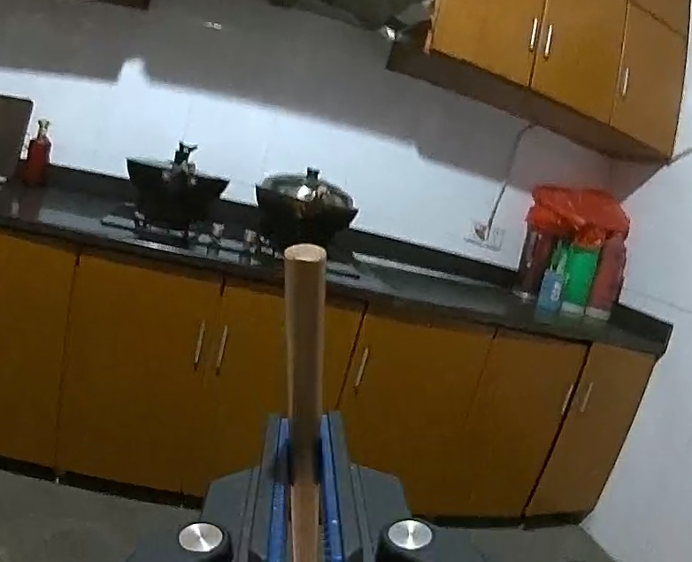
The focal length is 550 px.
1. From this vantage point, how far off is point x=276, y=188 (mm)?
1583 mm
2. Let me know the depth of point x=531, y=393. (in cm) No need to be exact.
166 cm
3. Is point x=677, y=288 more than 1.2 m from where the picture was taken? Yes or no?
yes
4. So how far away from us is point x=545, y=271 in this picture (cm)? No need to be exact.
196 cm
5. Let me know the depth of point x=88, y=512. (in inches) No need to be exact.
51 in
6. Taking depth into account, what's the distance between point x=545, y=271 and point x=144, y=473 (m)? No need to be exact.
1.55 m
